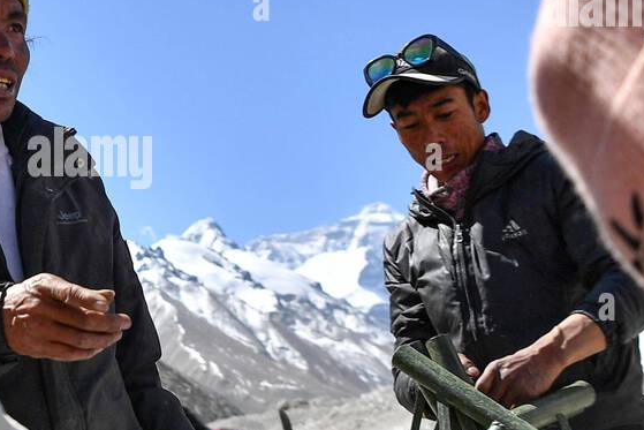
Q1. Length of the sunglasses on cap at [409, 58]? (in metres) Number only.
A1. 0.16

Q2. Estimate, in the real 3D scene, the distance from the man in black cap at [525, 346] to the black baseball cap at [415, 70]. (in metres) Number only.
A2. 0.53

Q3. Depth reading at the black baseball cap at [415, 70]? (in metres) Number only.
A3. 2.86

